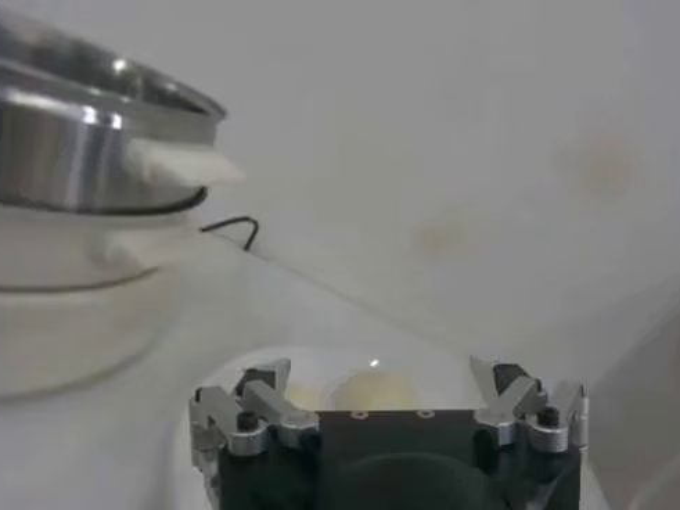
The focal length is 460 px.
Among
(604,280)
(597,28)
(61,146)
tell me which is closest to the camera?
(61,146)

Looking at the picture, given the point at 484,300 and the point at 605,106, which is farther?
the point at 484,300

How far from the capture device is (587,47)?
0.555m

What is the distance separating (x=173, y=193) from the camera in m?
0.337

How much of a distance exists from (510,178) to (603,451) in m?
0.431

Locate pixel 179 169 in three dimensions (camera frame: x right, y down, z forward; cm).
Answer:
(-9.8, -5.2, 28.6)

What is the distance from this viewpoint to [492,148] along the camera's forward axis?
1.988ft

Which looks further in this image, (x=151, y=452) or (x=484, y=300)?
(x=484, y=300)

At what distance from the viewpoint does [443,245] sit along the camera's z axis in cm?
65.0

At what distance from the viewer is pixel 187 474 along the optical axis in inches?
11.70

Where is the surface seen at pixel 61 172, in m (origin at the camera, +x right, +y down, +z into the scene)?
(-0.157, -0.046, 0.266)

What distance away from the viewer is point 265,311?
572 mm

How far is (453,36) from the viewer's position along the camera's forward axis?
0.582 meters

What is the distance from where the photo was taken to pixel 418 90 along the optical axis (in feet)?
1.992

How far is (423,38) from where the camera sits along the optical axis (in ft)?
1.935

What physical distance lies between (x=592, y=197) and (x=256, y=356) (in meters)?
0.472

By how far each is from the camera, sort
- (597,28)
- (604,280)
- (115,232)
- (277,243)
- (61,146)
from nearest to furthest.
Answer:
(61,146)
(115,232)
(597,28)
(604,280)
(277,243)

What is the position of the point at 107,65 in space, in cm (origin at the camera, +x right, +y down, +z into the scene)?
(-23.2, -18.8, 46.9)

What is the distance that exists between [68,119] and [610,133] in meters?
0.591

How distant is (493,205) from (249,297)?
0.349 m

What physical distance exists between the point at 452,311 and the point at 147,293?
43.5 centimetres

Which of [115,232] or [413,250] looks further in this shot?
[413,250]

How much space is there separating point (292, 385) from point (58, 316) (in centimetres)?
20.7
